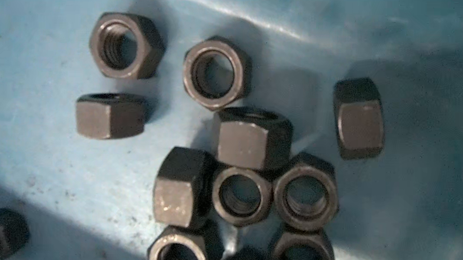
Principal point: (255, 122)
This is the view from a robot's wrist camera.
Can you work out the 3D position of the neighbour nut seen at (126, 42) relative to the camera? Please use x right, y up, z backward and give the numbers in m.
(-0.048, 0.025, -0.104)
